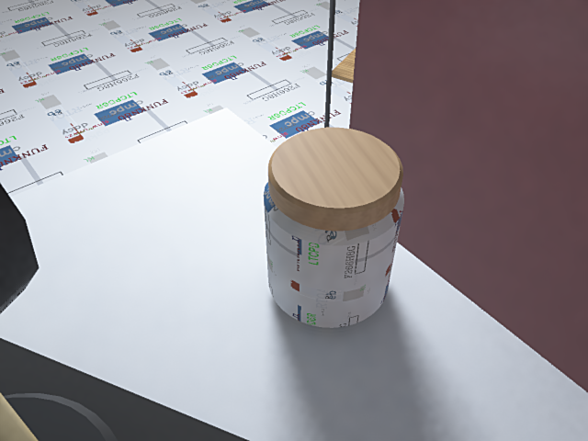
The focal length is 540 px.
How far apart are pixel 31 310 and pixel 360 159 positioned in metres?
0.21

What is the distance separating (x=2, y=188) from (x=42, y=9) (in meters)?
2.36

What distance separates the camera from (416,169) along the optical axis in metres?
0.56

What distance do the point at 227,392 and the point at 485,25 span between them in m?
0.34

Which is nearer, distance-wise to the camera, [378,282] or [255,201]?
[378,282]

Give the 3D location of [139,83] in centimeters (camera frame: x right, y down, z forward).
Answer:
(-49.5, -43.9, 173.3)

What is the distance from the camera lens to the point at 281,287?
30.0cm

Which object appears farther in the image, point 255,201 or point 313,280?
point 255,201

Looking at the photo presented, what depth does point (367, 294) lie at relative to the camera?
0.959 ft

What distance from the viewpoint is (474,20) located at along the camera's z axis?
43.1cm

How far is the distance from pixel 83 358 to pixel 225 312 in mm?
82

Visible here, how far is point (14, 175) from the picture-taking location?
4.617 ft

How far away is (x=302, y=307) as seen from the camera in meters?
0.30

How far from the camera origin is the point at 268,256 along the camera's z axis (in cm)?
30.2

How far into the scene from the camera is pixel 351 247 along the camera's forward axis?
25.9 centimetres

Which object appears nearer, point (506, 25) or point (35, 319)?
point (35, 319)

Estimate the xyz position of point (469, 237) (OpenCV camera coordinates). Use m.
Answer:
(0.177, 0.017, 0.546)
